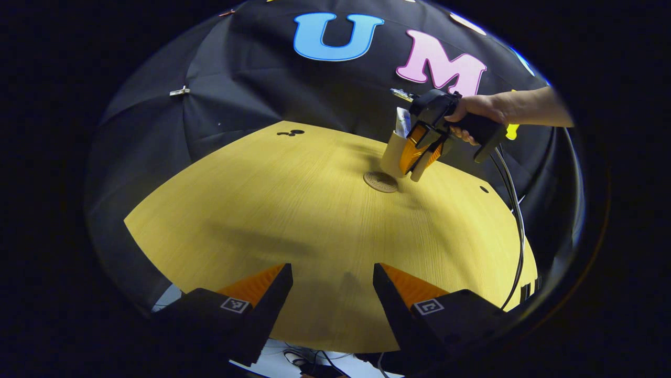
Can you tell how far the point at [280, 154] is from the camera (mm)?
411 mm

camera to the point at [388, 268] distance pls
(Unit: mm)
136 mm

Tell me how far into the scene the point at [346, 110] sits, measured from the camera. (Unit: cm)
58.7 cm

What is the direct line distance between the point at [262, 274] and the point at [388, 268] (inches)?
4.4 in

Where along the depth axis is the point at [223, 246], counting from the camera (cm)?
18.2 cm

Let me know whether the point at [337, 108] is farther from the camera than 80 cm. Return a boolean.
false

